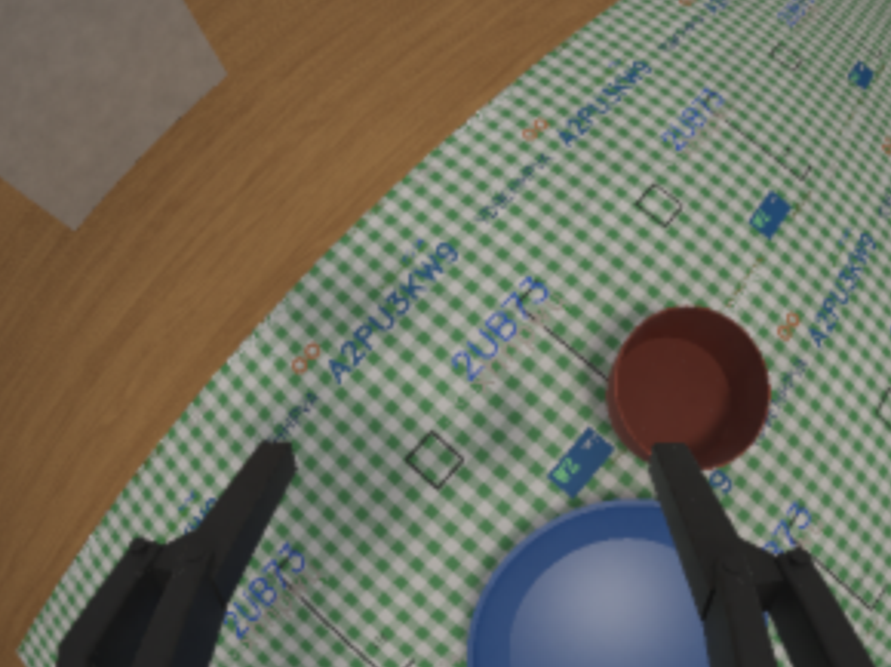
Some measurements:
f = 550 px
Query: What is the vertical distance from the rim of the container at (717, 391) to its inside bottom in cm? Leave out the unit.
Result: 4.5
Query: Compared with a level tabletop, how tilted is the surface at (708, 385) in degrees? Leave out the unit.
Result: 2
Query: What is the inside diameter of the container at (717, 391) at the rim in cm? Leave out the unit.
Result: 8.6
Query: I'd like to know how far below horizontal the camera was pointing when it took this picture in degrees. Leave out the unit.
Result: 73
